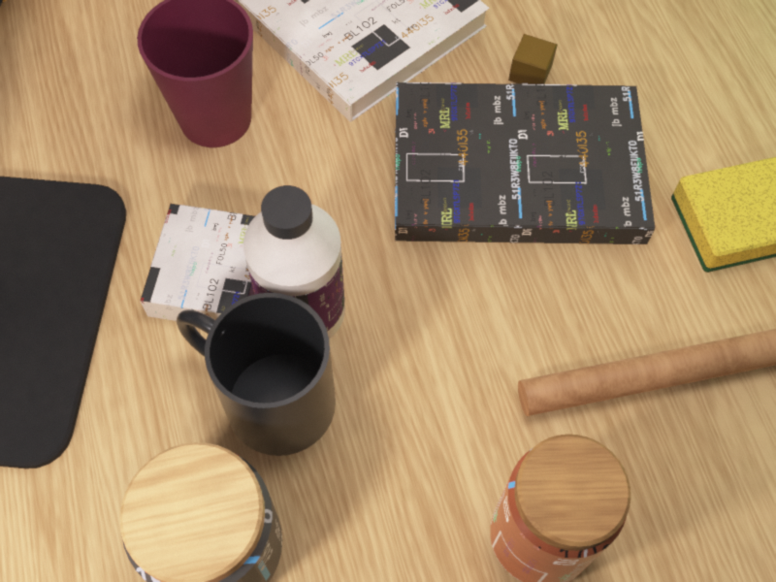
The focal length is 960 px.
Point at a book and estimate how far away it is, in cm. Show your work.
Position in the image: (521, 164)
Edges: (395, 161), (646, 165)
Size in pixels = √((646 - 395)² + (165 - 161)²) = 251 px
Actual size ≈ 18.9 cm
Distance = focal length × actual size / size in pixels = 960 × 18.9 / 251 = 72.3 cm
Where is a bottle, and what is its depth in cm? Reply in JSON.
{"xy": [297, 253], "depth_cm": 58.1}
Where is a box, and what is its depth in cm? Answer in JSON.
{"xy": [198, 263], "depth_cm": 67.8}
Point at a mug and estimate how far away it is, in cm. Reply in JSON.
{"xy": [268, 368], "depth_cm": 66.8}
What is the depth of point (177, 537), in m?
0.527
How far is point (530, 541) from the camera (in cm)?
52.3
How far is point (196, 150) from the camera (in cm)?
75.3
